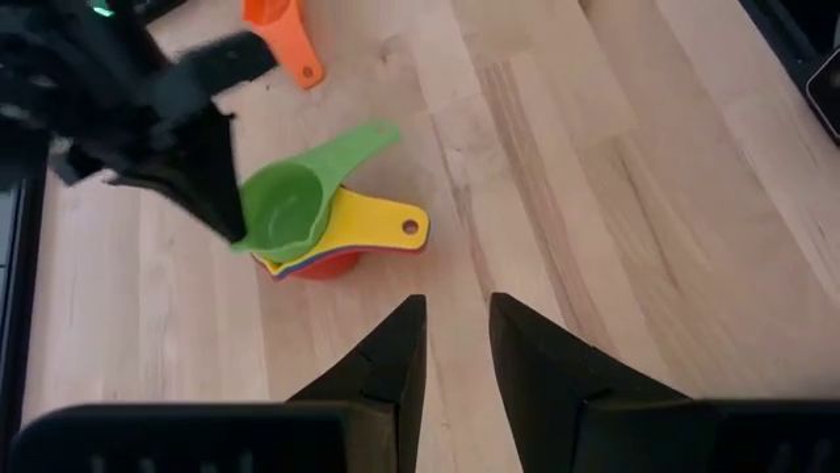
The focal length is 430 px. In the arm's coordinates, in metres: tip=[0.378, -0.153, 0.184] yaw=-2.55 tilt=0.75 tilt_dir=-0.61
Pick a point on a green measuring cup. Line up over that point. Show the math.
Green measuring cup: pixel (286, 192)
Where the gripper would land: (530, 360)
Offset right in the image ≈ -0.163 m
Offset up in the image ≈ 0.120 m
Image right, in the arm's axes = (cos(yaw), sin(yaw)) = (cos(-2.55), sin(-2.55)) = (-0.830, -0.558)
Image up, in the arm's axes = (-sin(yaw), cos(yaw)) = (0.558, -0.830)
Move = offset right · image right + offset up · image up = -0.163 · (-0.830, -0.558) + 0.120 · (0.558, -0.830) = (0.202, -0.009) m
Goal = tip + move = (0.378, -0.153) + (0.202, -0.009) = (0.580, -0.162) m
Distance to move = √(0.202² + (-0.009)²) = 0.202 m
Lined up to begin with (within 0.02 m)? 0.202 ≥ 0.02, so no
